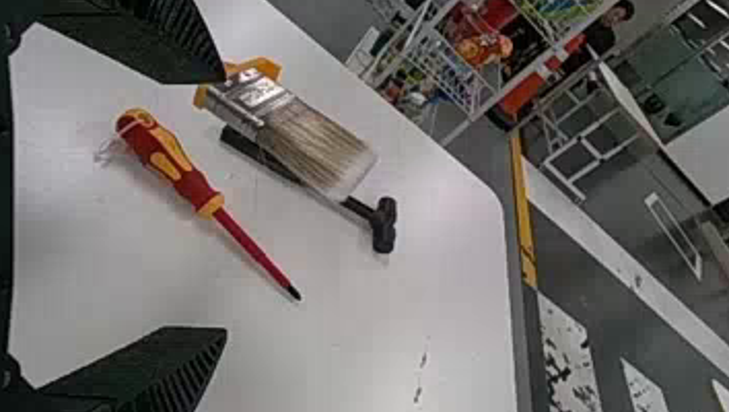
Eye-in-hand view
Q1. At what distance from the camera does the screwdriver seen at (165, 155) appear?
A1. 35.0 centimetres from the camera.

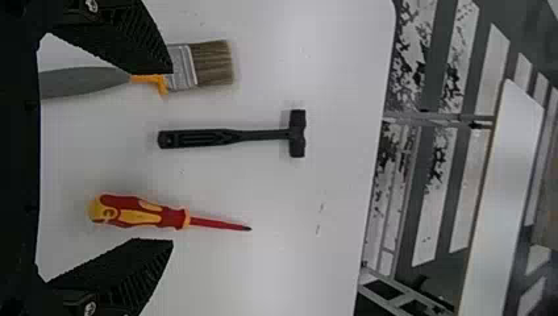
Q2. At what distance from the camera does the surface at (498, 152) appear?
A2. 100.7 centimetres from the camera.

